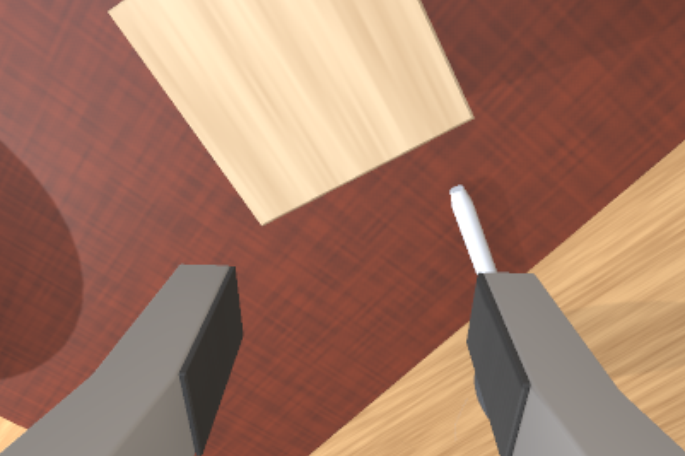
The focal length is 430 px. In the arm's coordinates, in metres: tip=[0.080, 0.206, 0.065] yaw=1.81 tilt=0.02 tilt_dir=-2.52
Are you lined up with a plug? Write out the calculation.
Plug: pixel (472, 231)
Spot straight below the gripper: (360, 162)
Gap right in the picture ≈ 0.043 m
Gap up in the picture ≈ -0.023 m
Picture right, in the arm's axes = (cos(yaw), sin(yaw)) = (cos(1.81), sin(1.81)) = (-0.237, 0.972)
Picture up, in the arm's axes = (-sin(yaw), cos(yaw)) = (-0.972, -0.237)
Move = gap right · picture right + gap up · picture up = 0.043 · (-0.237, 0.972) + (-0.023) · (-0.972, -0.237) = (0.012, 0.047) m
Target = tip + move = (0.080, 0.206) + (0.012, 0.047) = (0.092, 0.253) m
Distance to move = √(0.012² + 0.047²) = 0.049 m
Lined up (within 0.02 m)? 0.049 ≥ 0.02, so no
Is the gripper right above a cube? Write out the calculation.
Cube: pixel (298, 43)
Spot straight below the gripper: (360, 162)
Gap right in the picture ≈ -0.013 m
Gap up in the picture ≈ 0.047 m
Picture right, in the arm's axes = (cos(yaw), sin(yaw)) = (cos(1.81), sin(1.81)) = (-0.237, 0.972)
Picture up, in the arm's axes = (-sin(yaw), cos(yaw)) = (-0.972, -0.237)
Move = gap right · picture right + gap up · picture up = -0.013 · (-0.237, 0.972) + 0.047 · (-0.972, -0.237) = (-0.043, -0.024) m
Target = tip + move = (0.080, 0.206) + (-0.043, -0.024) = (0.037, 0.182) m
Distance to move = √((-0.043)² + (-0.024)²) = 0.049 m
Lined up (within 0.02 m)? 0.049 ≥ 0.02, so no
